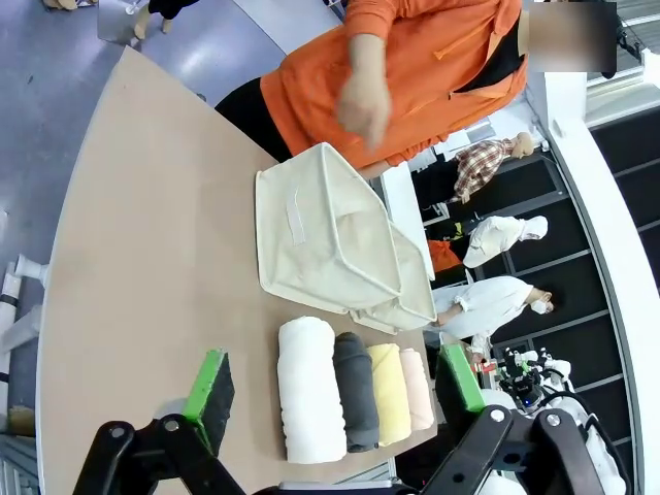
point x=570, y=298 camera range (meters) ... 3.804
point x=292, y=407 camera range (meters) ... 0.474
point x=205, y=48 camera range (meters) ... 2.110
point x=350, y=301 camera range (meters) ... 0.672
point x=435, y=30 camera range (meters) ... 0.558
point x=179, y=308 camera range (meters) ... 0.402
